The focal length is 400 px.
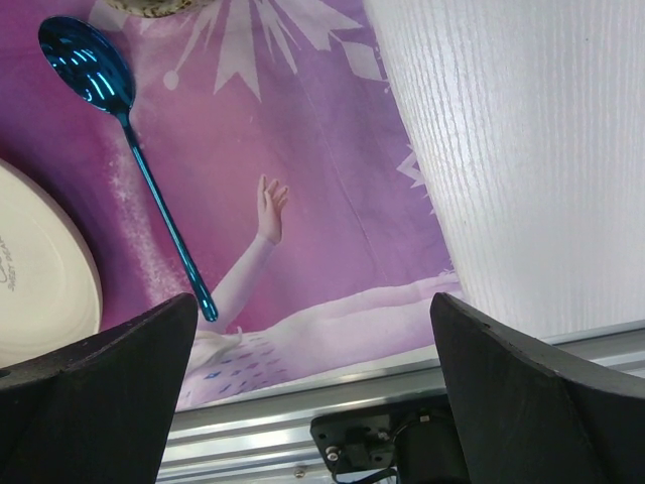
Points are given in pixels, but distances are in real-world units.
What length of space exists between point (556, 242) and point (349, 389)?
19.6 cm

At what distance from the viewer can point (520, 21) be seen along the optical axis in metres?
0.200

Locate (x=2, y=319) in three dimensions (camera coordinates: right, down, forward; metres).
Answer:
(-0.251, 0.058, 0.307)

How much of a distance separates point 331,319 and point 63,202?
19.9 centimetres

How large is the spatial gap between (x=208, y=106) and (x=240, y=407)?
0.848ft

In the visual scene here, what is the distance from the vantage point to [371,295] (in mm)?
279

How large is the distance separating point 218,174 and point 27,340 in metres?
0.225

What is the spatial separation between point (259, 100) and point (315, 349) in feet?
0.608

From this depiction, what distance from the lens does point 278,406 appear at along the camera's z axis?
0.347m

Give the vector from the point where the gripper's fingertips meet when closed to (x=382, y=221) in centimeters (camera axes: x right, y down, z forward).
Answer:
(4.2, -3.5, 10.3)

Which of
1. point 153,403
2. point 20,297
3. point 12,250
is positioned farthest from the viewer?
point 20,297

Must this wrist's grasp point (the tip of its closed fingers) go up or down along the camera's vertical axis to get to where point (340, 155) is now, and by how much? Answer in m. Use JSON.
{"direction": "up", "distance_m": 0.073}

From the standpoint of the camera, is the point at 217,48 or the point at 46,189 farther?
the point at 46,189

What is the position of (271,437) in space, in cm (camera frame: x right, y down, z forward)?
(-4.7, 17.7, 36.2)

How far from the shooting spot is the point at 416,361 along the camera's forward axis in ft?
1.020

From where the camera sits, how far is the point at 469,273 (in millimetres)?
270

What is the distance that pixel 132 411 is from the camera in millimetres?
98

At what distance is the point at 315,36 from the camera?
0.676 ft

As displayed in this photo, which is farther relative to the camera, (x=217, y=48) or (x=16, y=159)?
(x=16, y=159)

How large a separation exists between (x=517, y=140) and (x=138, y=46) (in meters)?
0.220

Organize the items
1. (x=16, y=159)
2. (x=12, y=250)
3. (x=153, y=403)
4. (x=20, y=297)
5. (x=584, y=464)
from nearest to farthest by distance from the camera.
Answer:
(x=584, y=464) → (x=153, y=403) → (x=16, y=159) → (x=12, y=250) → (x=20, y=297)

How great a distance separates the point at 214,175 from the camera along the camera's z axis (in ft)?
0.805

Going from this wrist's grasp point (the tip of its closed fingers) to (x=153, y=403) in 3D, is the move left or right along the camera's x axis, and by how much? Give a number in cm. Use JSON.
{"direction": "left", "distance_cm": 4.4}

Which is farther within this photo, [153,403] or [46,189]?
[46,189]

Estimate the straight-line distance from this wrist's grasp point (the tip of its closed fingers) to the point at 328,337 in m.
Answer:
0.158

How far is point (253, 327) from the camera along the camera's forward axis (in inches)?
11.85

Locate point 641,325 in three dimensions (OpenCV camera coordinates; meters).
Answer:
(0.232, 0.058, 0.284)
